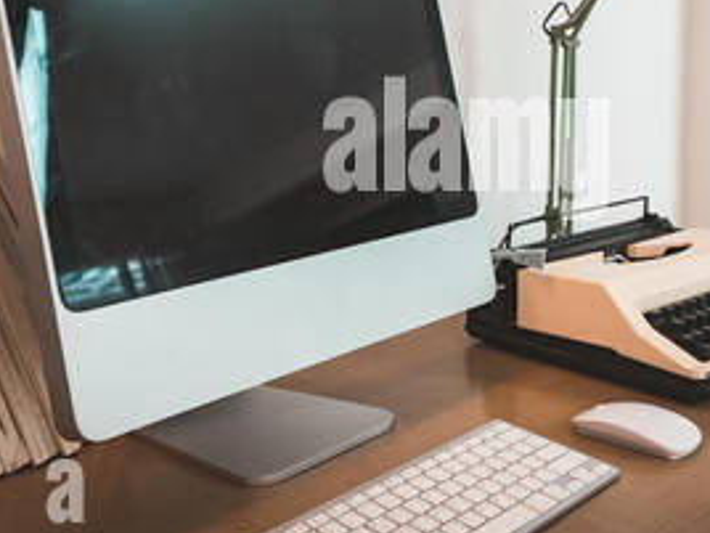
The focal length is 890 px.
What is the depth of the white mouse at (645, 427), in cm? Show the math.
Endpoints: (581, 411), (700, 447)
Real size ≈ 11.4 cm
Size in the image = √((700 − 581)² + (447 − 411)²) = 124 px
Distance = focal length × real size / size in the image = 890 × 11.4 / 124 = 81.8 cm
